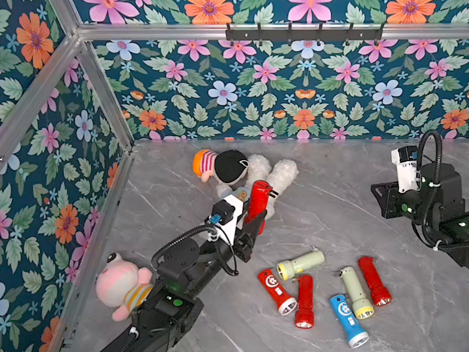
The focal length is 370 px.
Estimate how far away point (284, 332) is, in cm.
84.8
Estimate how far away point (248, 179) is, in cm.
107.5
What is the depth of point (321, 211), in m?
1.056
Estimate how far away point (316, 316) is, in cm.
86.4
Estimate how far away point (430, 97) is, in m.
1.138
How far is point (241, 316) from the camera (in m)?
0.873
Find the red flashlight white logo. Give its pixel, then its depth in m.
(287, 306), 0.851 m
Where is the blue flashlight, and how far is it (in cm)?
(358, 338), 79.6 cm
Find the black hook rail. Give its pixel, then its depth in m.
(369, 32), 0.931 m
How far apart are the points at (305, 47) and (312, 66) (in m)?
0.066
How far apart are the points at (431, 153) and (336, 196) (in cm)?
37.2
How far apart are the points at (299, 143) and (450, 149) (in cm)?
49.4
